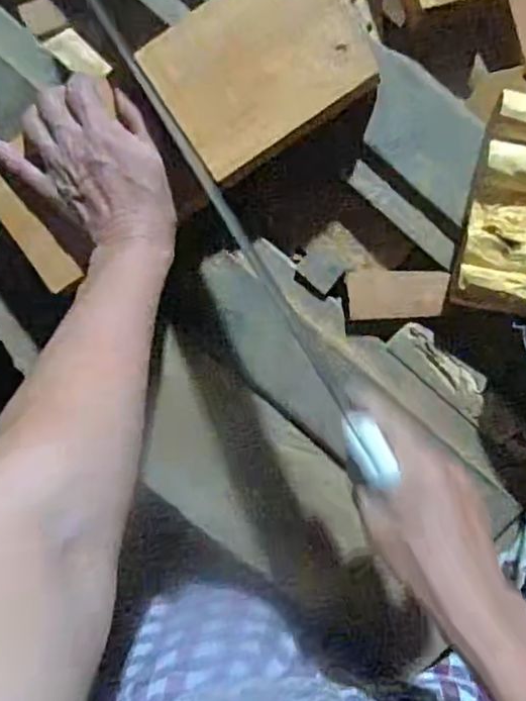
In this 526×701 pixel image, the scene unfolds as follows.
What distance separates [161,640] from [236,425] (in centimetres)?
18.4

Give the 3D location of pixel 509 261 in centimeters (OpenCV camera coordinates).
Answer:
(17.3, -6.3, 42.0)

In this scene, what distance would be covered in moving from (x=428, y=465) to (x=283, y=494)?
0.641 ft

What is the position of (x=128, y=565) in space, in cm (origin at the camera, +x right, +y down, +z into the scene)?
(-13.2, 21.6, 66.6)

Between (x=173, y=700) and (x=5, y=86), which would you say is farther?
(x=5, y=86)

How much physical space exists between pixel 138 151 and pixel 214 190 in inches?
2.32

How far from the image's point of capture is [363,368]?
1.618ft

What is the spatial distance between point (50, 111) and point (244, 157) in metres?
0.127

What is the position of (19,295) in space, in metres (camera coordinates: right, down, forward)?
(-0.193, -0.045, 0.535)

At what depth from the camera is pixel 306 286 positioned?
495 mm

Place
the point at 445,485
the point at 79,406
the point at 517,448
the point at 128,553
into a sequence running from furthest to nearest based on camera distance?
the point at 128,553
the point at 517,448
the point at 445,485
the point at 79,406

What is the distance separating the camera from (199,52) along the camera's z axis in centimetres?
43.5

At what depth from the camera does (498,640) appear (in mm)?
322

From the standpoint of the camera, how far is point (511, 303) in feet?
1.394

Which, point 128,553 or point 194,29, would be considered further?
point 128,553

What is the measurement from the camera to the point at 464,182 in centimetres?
46.0

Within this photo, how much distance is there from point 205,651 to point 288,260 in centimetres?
30.6

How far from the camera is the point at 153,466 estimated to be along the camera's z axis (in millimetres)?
550

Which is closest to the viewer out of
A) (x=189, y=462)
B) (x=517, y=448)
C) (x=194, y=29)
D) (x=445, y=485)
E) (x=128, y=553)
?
(x=445, y=485)

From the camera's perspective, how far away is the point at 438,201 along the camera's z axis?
46.4cm

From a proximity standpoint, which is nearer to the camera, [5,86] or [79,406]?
[79,406]

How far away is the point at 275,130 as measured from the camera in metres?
0.433

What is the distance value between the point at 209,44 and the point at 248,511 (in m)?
0.362
